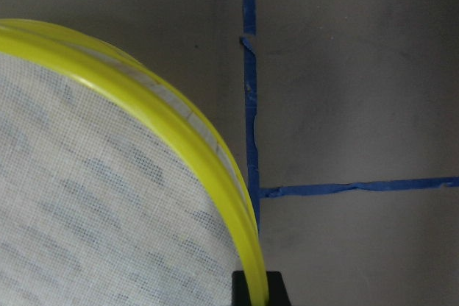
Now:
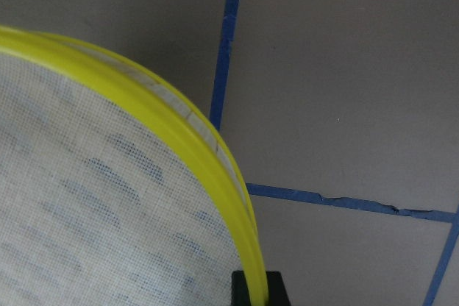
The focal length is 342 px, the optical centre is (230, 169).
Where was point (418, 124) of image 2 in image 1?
out of view
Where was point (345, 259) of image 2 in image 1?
out of view
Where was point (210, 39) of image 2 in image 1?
out of view
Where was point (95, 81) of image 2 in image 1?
moved
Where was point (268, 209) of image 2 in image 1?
out of view
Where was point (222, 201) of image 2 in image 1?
moved
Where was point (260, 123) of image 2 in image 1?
out of view
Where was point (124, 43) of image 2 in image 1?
[439, 66]
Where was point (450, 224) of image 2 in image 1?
out of view
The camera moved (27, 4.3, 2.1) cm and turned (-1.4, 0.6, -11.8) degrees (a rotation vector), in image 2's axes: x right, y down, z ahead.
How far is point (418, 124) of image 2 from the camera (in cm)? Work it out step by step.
In image 1: out of view, so can't triangulate
Depth by eye ≈ 28.9 cm
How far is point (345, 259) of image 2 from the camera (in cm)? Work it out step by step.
In image 1: out of view, so can't triangulate
Depth by eye ≈ 32.3 cm
